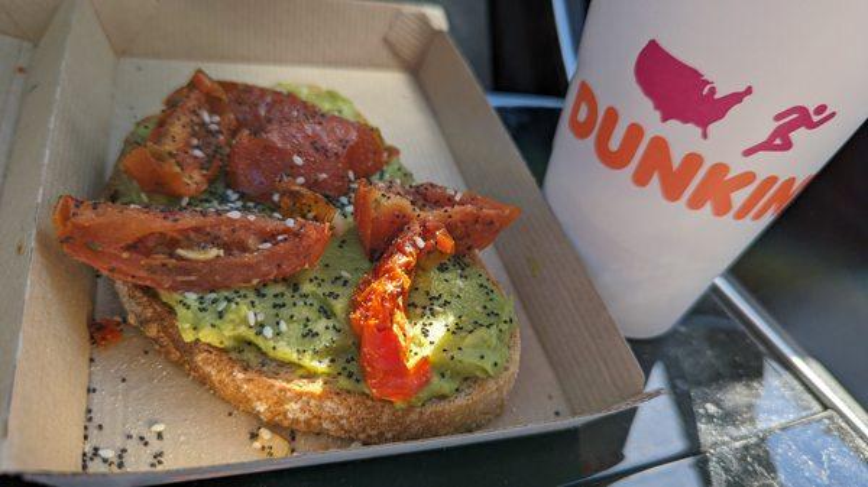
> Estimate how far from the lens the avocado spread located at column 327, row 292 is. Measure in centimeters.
21.7 cm
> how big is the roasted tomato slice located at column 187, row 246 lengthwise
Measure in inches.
2.3 in
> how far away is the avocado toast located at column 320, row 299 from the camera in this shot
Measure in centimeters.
21.6 cm
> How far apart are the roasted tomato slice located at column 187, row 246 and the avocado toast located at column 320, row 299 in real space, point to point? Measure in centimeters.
3.1 cm
